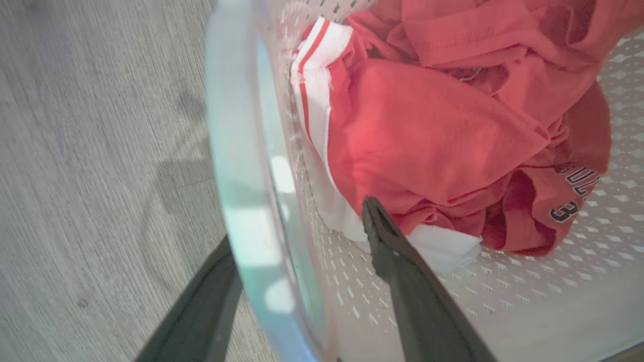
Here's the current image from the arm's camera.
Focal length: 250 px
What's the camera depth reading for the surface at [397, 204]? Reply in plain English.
It's about 15.7 centimeters away.
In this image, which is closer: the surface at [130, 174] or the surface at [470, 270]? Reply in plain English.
The nearer one is the surface at [470, 270].
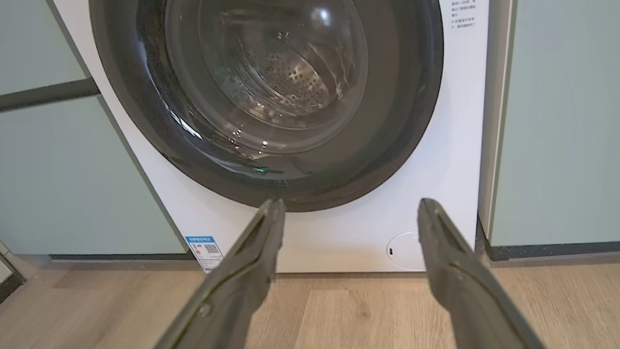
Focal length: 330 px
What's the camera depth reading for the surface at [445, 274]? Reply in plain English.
It's about 8.2 centimeters away.
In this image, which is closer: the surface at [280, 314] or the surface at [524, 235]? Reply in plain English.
The nearer one is the surface at [524, 235].
